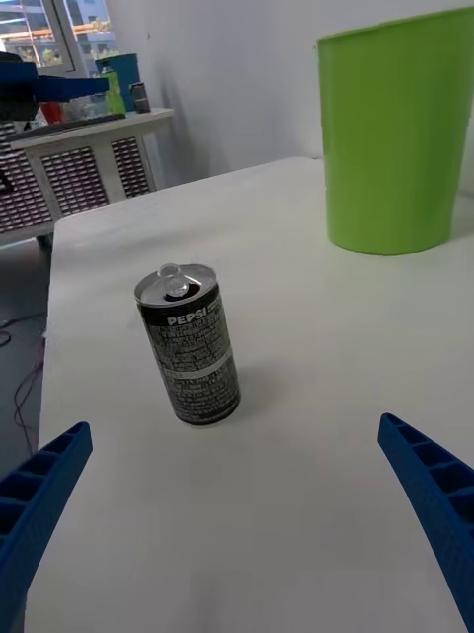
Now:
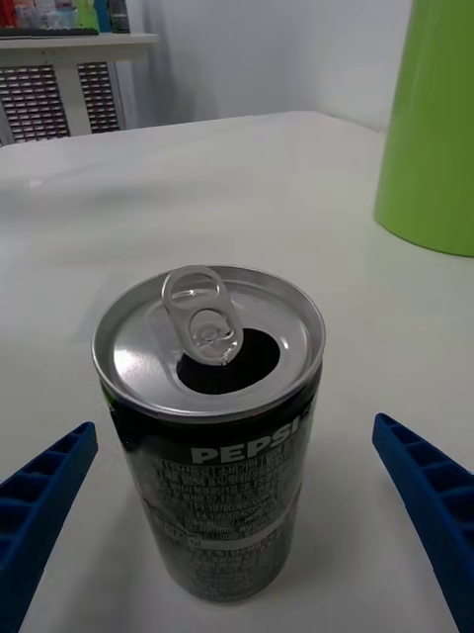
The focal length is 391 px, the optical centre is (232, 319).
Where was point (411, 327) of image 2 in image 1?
[331, 302]
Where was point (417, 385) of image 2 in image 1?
[325, 331]
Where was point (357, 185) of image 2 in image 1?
[321, 214]
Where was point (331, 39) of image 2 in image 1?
[306, 102]
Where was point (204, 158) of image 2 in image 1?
[210, 208]
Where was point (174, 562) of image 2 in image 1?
[176, 399]
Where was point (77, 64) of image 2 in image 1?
[111, 142]
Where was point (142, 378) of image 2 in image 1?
[151, 299]
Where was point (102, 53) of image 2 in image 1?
[130, 131]
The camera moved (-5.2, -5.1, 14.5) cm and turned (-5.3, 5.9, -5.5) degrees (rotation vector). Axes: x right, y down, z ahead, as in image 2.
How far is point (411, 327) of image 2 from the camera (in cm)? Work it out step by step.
Match in image 1: (331, 302)
Lens distortion: small
With the camera's turn undone = (331, 302) rotated by (5.3, -5.9, 5.5) degrees = (293, 274)
Parallax in x = 293 - 411 = -118 px
Pixels from centre = 293 - 232 = 61 px
Depth = (focal length * move right - pixels from centre * move ahead) / parallax = (391 * (-5.2) - 61 * 14.5) / (-118) = (-2033.2 - 884.5) / (-118) = -2917.7 / (-118) = 24.7 cm
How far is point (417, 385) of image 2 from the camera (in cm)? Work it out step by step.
Match in image 1: (325, 331)
Lens distortion: small
With the camera's turn undone = (325, 331) rotated by (5.3, -5.9, 5.5) degrees = (284, 302)
Parallax in x = 284 - 417 = -133 px
Pixels from centre = 284 - 232 = 52 px
Depth = (focal length * move right - pixels from centre * move ahead) / parallax = (391 * (-5.2) - 52 * 14.5) / (-133) = (-2033.2 - 754) / (-133) = -2787.2 / (-133) = 21.0 cm
